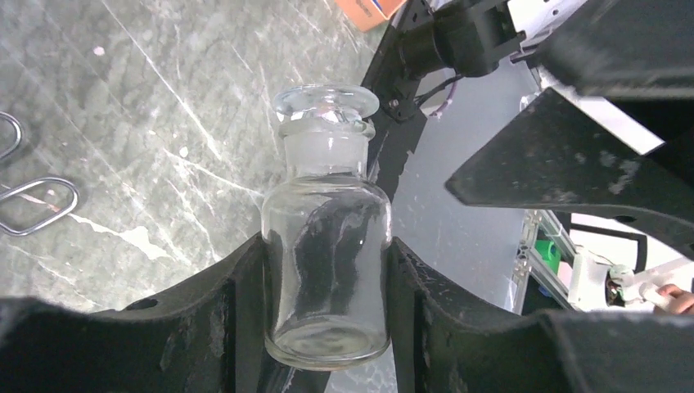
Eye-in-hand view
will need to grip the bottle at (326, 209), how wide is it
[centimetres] The bottle at (326, 209): about 4.3 cm.
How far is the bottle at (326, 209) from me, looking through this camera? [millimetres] The depth is 107 mm.
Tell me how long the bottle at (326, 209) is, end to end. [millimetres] 89 mm end to end.
